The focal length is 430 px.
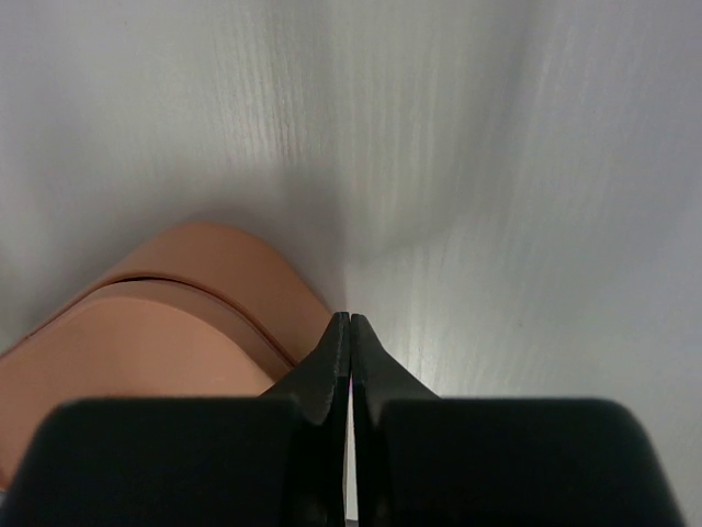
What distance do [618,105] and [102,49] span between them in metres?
0.161

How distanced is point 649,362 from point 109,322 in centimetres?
20.2

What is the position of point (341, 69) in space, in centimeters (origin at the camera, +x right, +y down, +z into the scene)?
(-0.4, -6.1, 13.1)

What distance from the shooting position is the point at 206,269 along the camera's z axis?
0.140m

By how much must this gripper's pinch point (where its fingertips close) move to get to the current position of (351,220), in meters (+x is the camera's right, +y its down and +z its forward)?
(0.000, -0.037, 0.008)

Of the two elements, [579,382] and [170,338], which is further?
[579,382]

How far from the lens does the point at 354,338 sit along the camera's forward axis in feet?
0.388

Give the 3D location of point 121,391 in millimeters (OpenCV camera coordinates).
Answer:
(-83, 44, 152)

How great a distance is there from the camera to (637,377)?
178 mm

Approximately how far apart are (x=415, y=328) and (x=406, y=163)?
71 millimetres

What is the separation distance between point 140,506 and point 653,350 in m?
0.195

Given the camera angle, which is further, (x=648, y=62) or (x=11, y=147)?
(x=11, y=147)

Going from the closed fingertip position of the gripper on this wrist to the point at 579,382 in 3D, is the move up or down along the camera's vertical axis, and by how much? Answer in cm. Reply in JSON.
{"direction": "down", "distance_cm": 3.0}

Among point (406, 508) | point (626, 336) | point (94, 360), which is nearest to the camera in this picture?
point (406, 508)

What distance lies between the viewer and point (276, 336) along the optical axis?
140mm

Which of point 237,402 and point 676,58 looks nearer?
point 237,402

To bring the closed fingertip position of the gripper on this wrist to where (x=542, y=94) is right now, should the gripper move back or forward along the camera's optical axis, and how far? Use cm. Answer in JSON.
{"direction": "back", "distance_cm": 2.3}

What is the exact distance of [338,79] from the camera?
0.132m

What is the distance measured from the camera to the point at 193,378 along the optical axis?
0.459 ft

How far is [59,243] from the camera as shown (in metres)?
0.183

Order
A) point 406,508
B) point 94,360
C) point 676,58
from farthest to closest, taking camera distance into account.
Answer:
point 94,360, point 676,58, point 406,508

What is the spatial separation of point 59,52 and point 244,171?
69mm

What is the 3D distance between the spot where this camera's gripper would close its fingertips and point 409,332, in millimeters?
41

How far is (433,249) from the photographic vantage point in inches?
6.26

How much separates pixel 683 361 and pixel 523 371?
2.41 inches

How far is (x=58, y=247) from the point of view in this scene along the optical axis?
0.602 ft

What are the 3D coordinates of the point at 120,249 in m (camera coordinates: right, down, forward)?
(-0.099, -0.008, 0.180)
